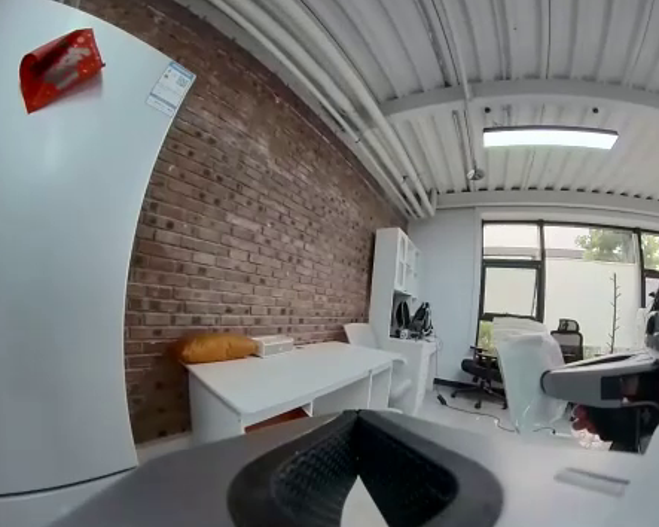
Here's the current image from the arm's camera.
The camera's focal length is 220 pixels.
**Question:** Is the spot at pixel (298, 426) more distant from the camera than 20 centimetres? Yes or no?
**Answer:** no

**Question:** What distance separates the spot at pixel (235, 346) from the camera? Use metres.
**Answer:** roughly 0.960 metres

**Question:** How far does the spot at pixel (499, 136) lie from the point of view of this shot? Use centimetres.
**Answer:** roughly 149.3 centimetres

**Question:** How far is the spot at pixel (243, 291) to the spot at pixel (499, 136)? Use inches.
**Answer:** roughly 88.5 inches

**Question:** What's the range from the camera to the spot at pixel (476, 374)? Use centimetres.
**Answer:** roughly 216.3 centimetres

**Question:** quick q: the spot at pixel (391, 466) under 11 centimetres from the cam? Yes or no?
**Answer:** yes

